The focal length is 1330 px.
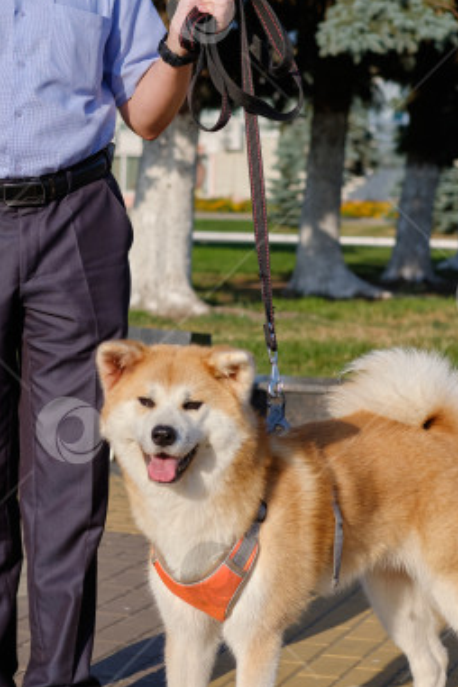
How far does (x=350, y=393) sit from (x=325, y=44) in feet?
34.1

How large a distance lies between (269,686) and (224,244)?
30.4m

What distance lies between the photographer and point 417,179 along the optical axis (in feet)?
73.4

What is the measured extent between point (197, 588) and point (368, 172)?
62.1m

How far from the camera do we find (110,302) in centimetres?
401

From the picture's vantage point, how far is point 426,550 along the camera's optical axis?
3.98 metres

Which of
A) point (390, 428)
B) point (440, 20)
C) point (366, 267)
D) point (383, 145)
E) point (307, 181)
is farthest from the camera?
point (383, 145)

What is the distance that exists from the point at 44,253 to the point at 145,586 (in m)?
2.42

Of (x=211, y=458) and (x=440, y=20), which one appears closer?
(x=211, y=458)

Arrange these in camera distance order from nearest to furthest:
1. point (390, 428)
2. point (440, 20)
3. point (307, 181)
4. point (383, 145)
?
1. point (390, 428)
2. point (440, 20)
3. point (307, 181)
4. point (383, 145)

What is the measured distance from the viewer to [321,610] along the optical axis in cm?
564

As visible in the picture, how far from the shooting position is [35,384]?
4.01 m

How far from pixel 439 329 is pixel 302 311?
6.85ft

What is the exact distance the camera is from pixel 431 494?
157 inches

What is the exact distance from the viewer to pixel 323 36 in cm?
1422

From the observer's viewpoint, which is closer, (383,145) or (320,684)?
(320,684)

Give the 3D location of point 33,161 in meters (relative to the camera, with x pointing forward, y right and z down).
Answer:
(3.82, -0.57, -0.53)

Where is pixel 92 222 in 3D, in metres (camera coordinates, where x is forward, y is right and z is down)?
(3.93, -0.40, -0.36)

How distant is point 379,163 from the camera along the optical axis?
61.3 metres

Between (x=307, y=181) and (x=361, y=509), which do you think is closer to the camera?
(x=361, y=509)

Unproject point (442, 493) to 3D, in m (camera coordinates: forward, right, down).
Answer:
(3.99, 0.63, 0.44)

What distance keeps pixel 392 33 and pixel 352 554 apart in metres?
11.4

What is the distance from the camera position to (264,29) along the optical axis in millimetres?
3874
